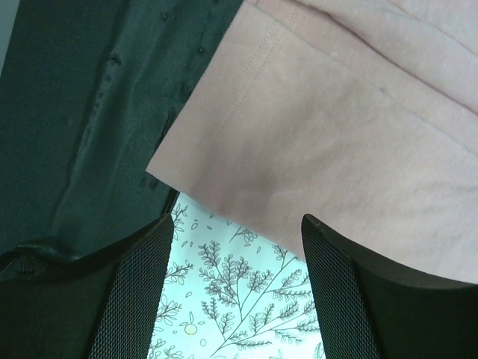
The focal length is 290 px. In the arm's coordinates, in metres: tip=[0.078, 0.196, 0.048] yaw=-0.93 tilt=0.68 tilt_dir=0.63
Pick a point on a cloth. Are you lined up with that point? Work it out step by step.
Cloth: at (331, 110)
Going straight down, the gripper lands at: (236, 203)
Offset right in the picture ≈ 0.055 m
Offset up in the picture ≈ 0.057 m
Picture right, in the arm's axes = (cos(yaw), sin(yaw)) = (cos(-0.93), sin(-0.93)) = (0.598, -0.802)
Picture up, in the arm's axes = (-sin(yaw), cos(yaw)) = (0.802, 0.598)
Move = offset right × picture right + offset up × picture up = 0.055 × (0.598, -0.802) + 0.057 × (0.802, 0.598) = (0.079, -0.010) m
Target = tip + move = (0.078, 0.196) + (0.079, -0.010) = (0.157, 0.186) m
Length of the move = √(0.079² + (-0.010)²) = 0.080 m
Lined up (within 0.02 m)? 0.080 ≥ 0.02, so no
